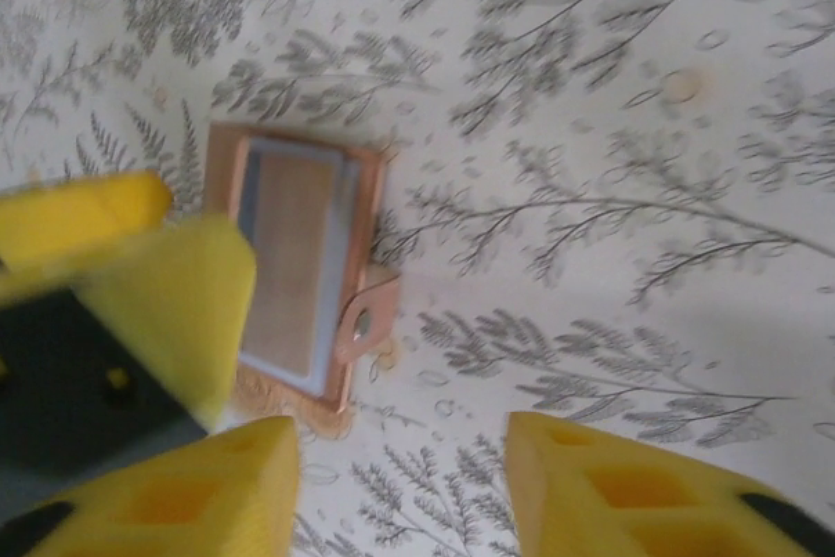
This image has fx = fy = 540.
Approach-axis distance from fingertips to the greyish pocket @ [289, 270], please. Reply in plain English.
Along the tool axis, the greyish pocket @ [289, 270] sits beyond the tool tip by 4.7 in.
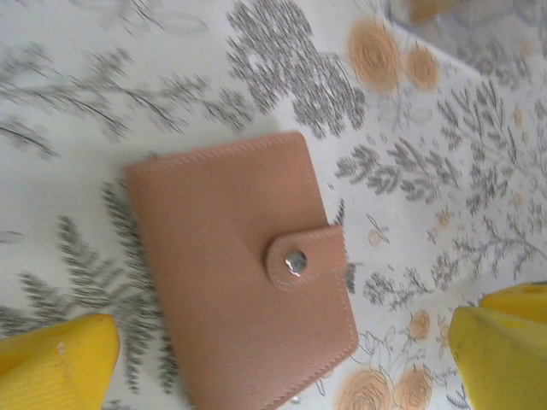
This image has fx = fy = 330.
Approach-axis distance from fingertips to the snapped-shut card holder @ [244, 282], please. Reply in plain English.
Along the tool axis, the snapped-shut card holder @ [244, 282] sits beyond the tool tip by 1.2 in.
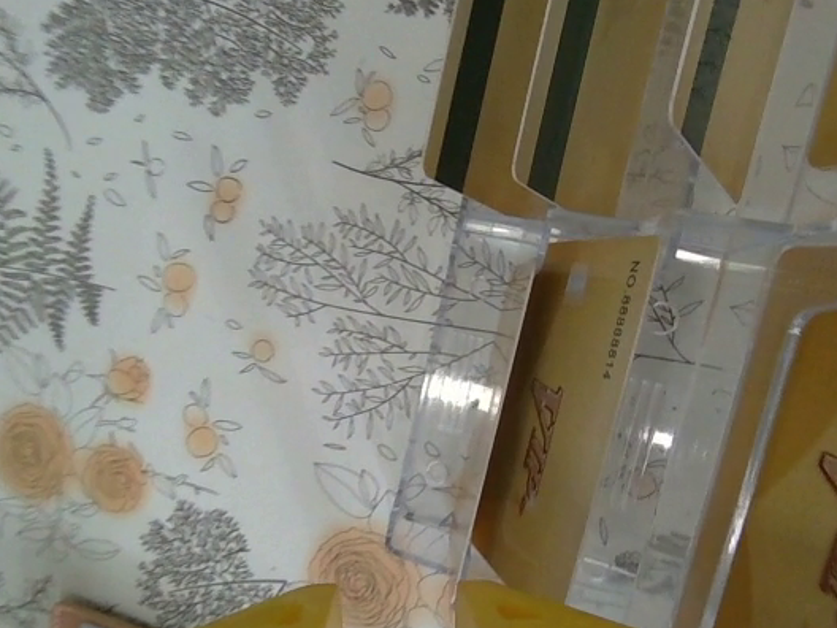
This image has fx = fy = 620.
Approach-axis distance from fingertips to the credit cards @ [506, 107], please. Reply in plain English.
Along the tool axis, the credit cards @ [506, 107] sits beyond the tool tip by 4.4 in.
